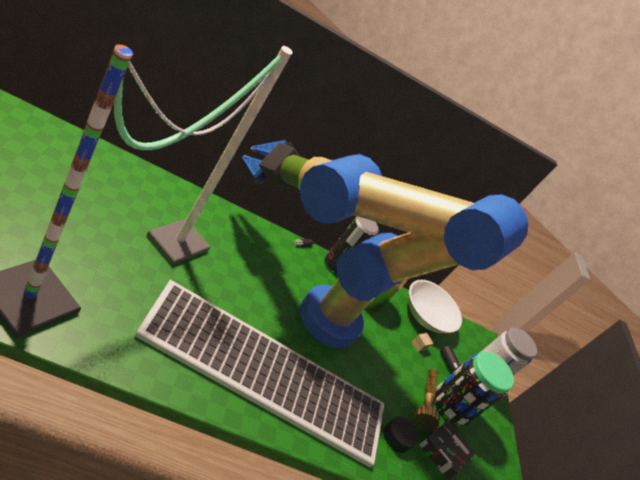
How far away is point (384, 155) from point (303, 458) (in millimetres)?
864

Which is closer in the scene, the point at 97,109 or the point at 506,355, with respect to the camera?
the point at 97,109

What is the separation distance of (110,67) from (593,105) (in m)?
3.47

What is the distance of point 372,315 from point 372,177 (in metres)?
0.39

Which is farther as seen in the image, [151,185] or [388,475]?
[151,185]

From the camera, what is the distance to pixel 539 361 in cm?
296.3

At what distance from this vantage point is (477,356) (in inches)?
46.46

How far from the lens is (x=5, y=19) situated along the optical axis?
1.50 metres

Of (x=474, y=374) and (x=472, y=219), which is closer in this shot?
(x=472, y=219)

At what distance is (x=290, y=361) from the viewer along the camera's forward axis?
3.609 ft

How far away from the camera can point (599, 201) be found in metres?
3.75

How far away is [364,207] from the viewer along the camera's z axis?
1.02 metres

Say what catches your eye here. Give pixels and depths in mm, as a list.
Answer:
- keyboard (264, 371): 1057 mm
- bolt (426, 412): 1145 mm

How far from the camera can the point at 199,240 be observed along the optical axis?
3.893 feet

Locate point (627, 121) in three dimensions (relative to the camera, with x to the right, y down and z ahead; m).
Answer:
(1.686, -0.650, 3.555)

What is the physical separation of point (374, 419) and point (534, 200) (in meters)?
3.16

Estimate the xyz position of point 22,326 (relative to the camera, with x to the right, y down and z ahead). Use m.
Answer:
(-0.411, 0.120, 0.896)

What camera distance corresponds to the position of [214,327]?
42.10 inches
